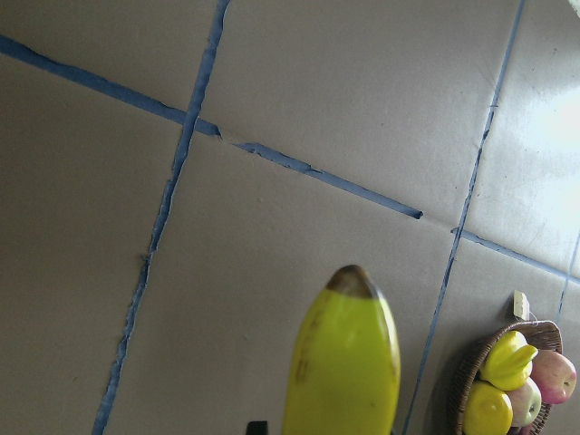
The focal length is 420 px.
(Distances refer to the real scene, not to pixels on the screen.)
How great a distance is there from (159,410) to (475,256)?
0.457 metres

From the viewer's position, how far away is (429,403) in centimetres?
58.1

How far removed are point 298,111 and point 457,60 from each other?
0.819ft

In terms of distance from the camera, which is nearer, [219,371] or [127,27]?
[127,27]

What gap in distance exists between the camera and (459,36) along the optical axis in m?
0.504

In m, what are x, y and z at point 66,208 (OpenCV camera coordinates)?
(-0.150, -0.007, 0.283)

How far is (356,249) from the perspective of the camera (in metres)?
0.453

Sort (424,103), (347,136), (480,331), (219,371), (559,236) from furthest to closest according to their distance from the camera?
(559,236), (480,331), (424,103), (347,136), (219,371)

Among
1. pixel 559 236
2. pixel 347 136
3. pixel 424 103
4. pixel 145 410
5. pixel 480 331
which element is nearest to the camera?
pixel 145 410

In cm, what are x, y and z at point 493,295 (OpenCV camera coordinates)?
(31.0, 11.6, 64.4)

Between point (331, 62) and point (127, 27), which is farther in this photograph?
point (331, 62)

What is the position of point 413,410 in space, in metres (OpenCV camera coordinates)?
(0.164, 0.254, 0.561)

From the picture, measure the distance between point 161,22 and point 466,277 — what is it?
498 millimetres

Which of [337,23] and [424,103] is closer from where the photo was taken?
[337,23]

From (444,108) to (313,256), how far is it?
25.3cm

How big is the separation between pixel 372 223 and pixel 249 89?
202mm

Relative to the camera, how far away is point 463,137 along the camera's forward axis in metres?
0.538

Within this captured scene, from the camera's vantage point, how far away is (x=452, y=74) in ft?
1.665

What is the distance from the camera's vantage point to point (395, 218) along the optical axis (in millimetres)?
484

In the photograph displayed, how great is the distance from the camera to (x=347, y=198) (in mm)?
434

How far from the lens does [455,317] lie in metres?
0.588

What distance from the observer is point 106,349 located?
1.025 ft

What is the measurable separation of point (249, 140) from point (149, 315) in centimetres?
16.3
